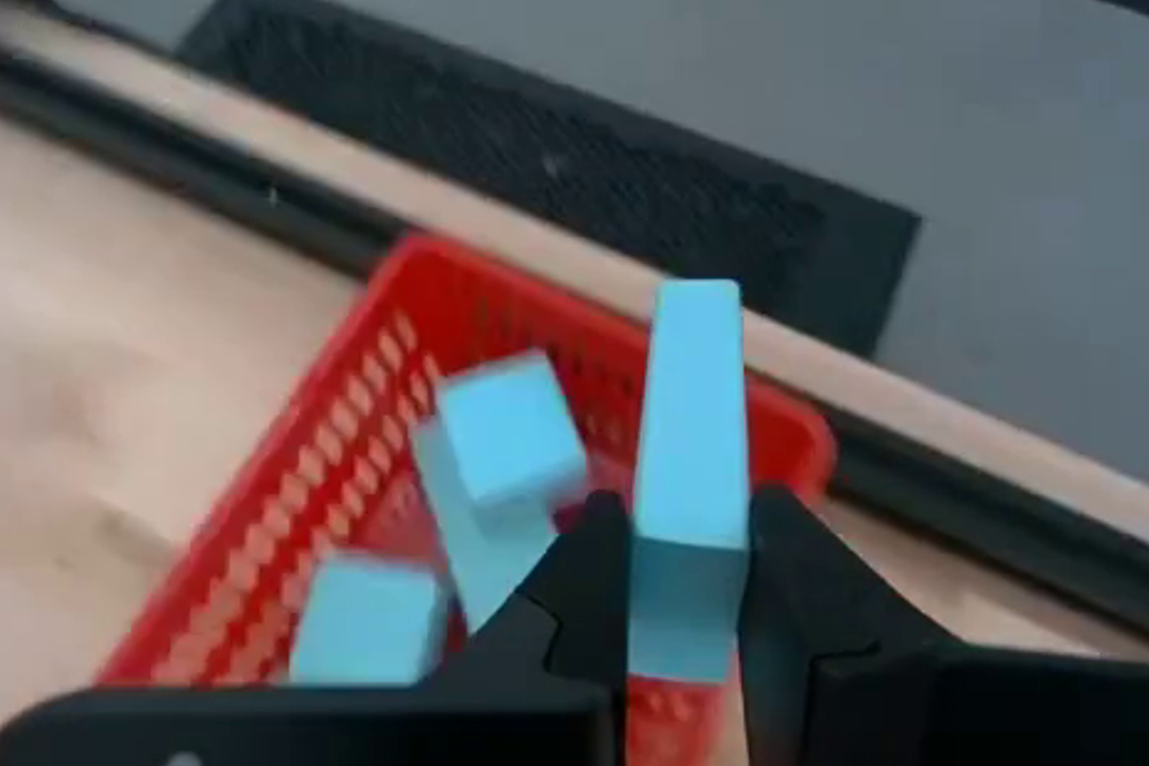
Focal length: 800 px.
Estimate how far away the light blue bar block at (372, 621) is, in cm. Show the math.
Physical size ≈ 3.3 cm
Endpoints: (302, 621), (443, 621)
Size in the image = 443 − 302 = 141 px
Distance from the camera = focal length × physical size / size in the image = 800 × 3.3 / 141 = 18.7 cm
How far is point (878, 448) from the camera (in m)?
0.223
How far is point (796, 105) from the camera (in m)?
1.319
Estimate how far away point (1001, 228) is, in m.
1.249
